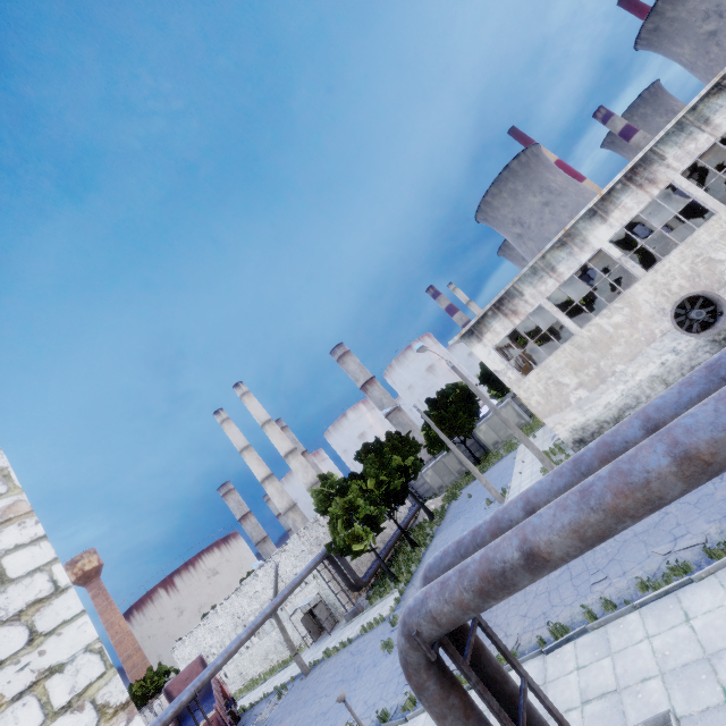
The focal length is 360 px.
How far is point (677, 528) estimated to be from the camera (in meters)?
10.9

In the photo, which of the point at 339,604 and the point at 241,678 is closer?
the point at 339,604

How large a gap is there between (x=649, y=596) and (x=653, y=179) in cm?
1928

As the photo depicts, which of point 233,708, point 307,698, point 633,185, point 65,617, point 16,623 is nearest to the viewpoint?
point 16,623

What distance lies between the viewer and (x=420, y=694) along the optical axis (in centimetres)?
495

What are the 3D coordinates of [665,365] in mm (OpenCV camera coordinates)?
(15758, 148, 18922)

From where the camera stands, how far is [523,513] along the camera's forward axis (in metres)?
5.16

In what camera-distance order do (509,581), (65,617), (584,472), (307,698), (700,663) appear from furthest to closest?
(307,698)
(700,663)
(584,472)
(509,581)
(65,617)

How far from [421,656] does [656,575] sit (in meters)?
9.07

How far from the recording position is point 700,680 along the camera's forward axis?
7.09 meters

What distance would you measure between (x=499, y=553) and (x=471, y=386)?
15146 millimetres

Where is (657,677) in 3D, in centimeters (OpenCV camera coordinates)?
(628, 671, 774)

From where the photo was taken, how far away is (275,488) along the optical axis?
58500mm

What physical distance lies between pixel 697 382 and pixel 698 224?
39211 millimetres

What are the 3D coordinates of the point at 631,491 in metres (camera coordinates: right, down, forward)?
(2.73, 1.31, 3.69)

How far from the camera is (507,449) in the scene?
117ft

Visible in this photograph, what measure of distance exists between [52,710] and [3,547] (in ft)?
4.23

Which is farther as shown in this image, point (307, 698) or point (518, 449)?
point (518, 449)

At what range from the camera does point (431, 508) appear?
4062cm

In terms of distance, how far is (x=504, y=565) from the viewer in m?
4.33

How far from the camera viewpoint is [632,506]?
3.69m

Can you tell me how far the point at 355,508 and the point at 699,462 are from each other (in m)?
27.6

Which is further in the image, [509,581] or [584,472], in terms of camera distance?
[584,472]
